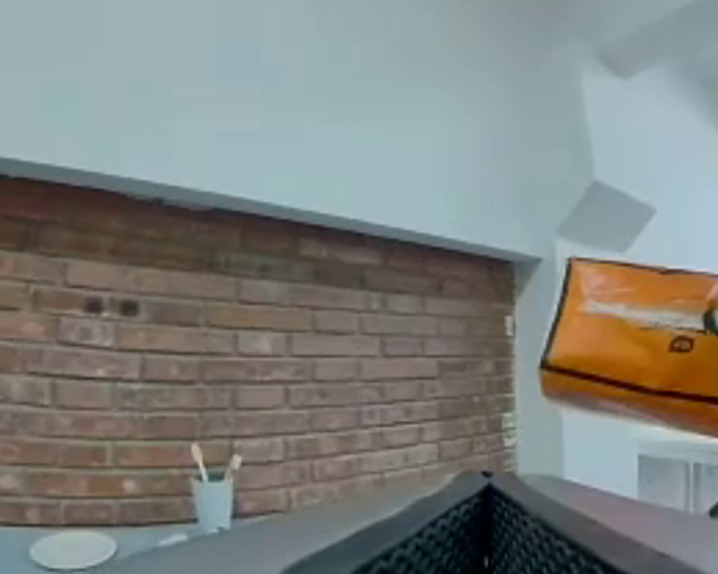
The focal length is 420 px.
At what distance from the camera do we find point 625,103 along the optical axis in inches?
46.11

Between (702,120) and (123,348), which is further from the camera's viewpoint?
(702,120)

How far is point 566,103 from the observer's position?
111.2 centimetres

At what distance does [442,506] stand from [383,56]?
3.769 feet

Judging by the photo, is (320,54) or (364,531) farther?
(320,54)

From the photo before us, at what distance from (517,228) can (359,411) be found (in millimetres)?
679

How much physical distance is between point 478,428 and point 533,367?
0.832 feet

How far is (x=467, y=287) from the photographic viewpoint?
4.042 feet

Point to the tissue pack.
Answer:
[636,345]

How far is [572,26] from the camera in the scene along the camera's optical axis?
1240mm

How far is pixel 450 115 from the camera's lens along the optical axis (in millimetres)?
1105

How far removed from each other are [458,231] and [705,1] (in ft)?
3.503

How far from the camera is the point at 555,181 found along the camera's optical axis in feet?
3.730

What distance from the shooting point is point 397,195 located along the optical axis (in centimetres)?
100.6

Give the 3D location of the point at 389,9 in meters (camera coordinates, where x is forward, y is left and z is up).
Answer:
(1.058, -0.049, 0.778)

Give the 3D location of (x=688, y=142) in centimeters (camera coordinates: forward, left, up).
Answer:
(188.4, -190.3, 87.3)

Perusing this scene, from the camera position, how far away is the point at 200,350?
921mm

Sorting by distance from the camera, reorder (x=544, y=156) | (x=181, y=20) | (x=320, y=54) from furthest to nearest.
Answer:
(x=544, y=156), (x=320, y=54), (x=181, y=20)
